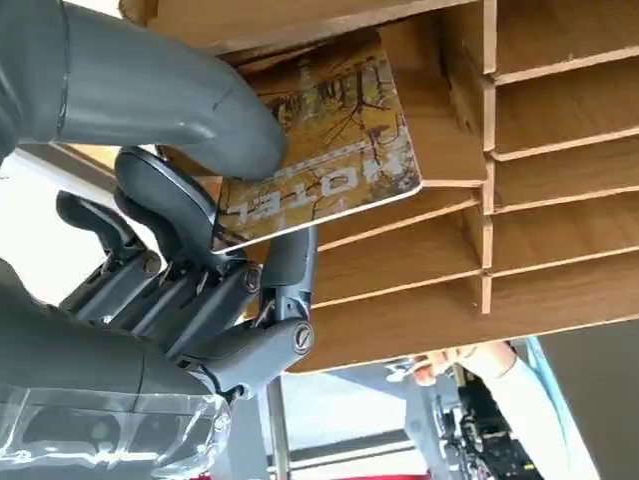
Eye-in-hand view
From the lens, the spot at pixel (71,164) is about 9 inches away.
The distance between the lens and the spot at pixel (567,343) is 12 inches.
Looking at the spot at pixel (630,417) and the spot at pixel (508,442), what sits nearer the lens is the spot at pixel (630,417).
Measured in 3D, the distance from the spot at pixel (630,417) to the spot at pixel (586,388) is 1 inch.
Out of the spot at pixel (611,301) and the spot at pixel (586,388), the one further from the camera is the spot at pixel (586,388).
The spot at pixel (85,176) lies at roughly 10 inches from the camera.
